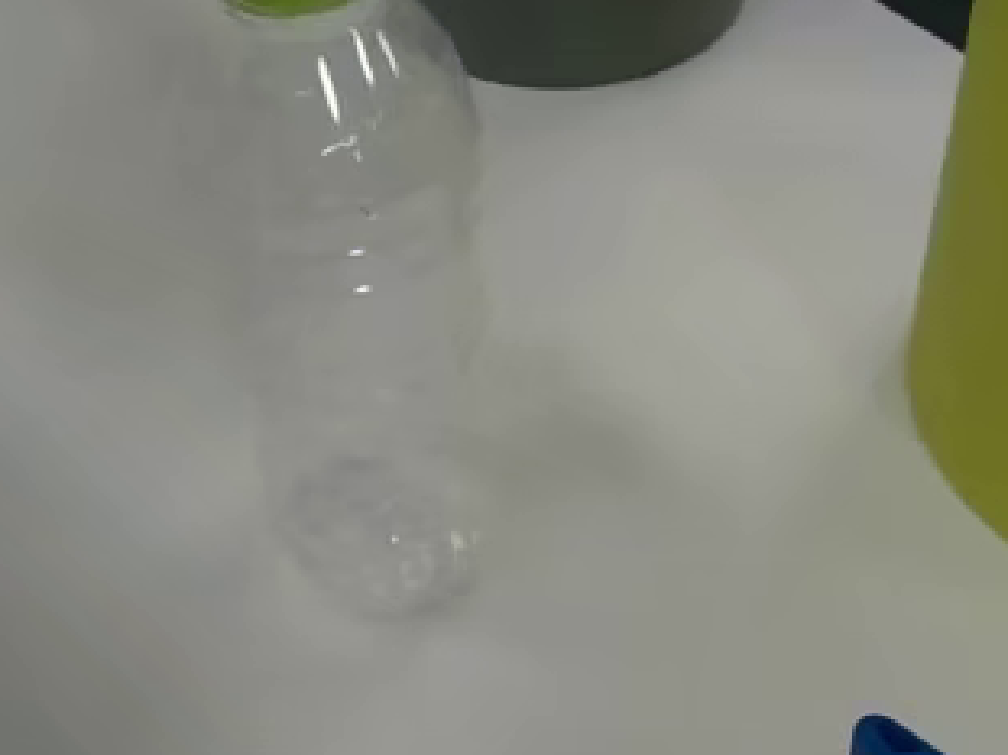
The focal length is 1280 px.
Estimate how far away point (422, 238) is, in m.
0.25
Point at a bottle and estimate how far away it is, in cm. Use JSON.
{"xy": [358, 140], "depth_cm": 23.2}
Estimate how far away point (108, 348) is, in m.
0.43
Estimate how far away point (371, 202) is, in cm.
23.9
